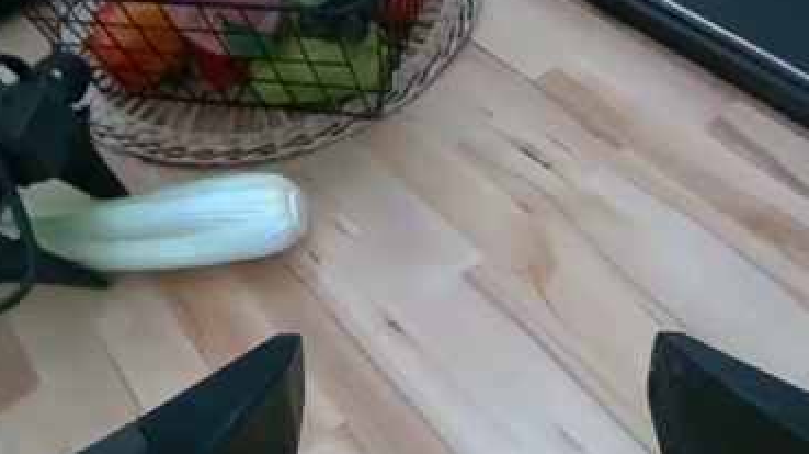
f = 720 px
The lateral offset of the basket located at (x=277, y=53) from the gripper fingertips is 106 mm to the left.
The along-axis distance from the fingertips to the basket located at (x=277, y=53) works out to 401 mm.
